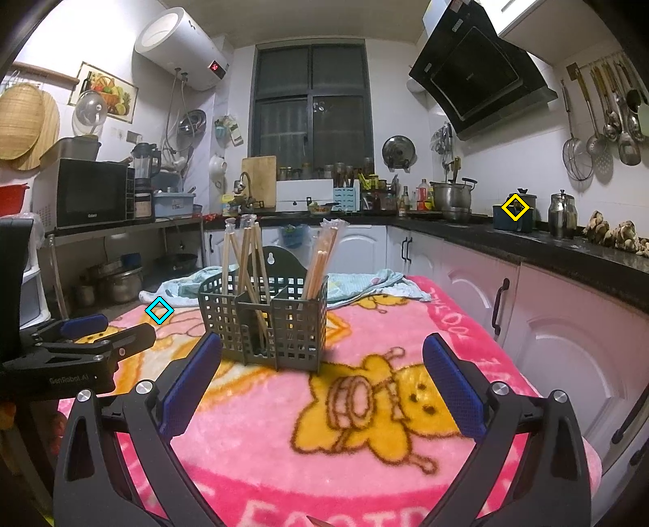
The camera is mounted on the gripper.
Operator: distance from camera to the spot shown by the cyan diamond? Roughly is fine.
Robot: Roughly 503 mm.
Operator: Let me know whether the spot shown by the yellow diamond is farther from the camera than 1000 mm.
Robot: no
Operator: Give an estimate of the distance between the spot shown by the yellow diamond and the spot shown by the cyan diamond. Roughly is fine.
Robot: My estimate is 964 mm.
